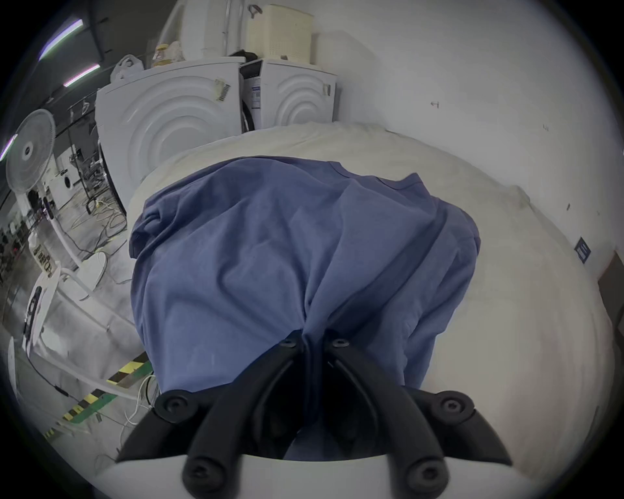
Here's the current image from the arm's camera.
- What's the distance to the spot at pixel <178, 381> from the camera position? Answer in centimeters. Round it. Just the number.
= 8
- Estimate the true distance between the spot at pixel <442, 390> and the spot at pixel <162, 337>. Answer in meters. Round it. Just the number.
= 0.21
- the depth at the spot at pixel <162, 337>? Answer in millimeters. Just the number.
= 105
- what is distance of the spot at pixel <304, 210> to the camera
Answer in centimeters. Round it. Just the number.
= 18
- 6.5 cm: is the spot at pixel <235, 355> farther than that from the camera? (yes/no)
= Yes.
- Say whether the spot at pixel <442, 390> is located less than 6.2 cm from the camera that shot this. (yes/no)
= No.
